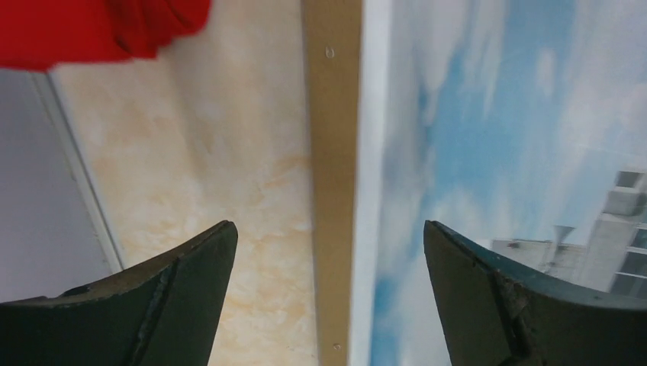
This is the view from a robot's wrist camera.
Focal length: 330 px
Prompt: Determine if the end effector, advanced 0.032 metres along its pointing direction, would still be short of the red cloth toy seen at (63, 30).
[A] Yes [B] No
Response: A

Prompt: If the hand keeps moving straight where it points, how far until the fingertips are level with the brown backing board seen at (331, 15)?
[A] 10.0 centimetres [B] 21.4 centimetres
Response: A

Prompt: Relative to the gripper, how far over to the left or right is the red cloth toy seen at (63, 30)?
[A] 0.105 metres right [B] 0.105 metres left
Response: B

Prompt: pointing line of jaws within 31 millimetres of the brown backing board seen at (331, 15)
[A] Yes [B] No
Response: B

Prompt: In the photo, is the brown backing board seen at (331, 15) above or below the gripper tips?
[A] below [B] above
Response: B

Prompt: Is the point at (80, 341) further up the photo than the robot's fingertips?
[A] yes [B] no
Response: B

